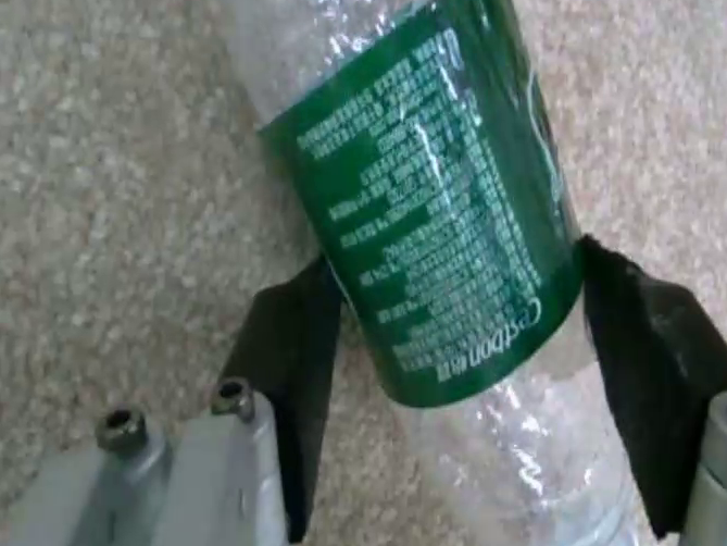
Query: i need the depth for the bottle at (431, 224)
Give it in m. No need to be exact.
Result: Approximately 0.11 m.
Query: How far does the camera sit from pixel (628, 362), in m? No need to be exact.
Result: Approximately 0.11 m.
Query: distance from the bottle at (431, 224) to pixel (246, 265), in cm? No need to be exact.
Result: Approximately 5 cm.
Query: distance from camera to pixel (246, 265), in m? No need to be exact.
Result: Approximately 0.13 m.
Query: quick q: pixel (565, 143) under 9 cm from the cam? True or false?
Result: False.
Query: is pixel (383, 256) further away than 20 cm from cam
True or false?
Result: False.
